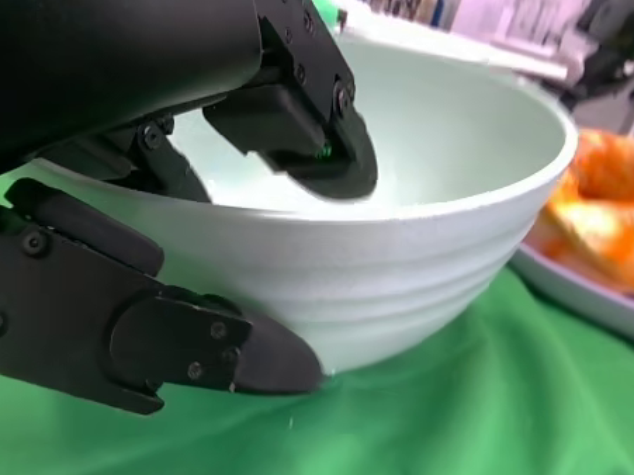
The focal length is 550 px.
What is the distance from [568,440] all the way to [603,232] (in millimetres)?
121

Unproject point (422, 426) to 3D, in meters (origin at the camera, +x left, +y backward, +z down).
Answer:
(-0.038, -0.205, 0.069)

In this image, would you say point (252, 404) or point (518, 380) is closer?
point (252, 404)

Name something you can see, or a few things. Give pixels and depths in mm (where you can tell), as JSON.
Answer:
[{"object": "outer wall", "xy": [447, 269]}, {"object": "bread", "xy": [623, 211], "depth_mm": 296}]

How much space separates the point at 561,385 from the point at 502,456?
0.179 feet

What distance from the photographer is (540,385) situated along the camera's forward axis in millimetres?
239

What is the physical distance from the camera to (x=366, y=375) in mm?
224

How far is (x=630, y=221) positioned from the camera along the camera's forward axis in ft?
0.952

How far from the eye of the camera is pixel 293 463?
17.8cm

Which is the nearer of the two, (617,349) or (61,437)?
(61,437)

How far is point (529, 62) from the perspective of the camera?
140.5cm

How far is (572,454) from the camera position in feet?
0.687

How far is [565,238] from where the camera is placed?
12.05 inches

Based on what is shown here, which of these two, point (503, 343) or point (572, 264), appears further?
point (572, 264)

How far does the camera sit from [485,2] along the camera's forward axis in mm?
5314

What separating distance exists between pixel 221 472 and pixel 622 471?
0.147 metres

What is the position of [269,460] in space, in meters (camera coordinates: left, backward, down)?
(0.016, -0.177, 0.072)

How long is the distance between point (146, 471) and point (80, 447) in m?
0.022
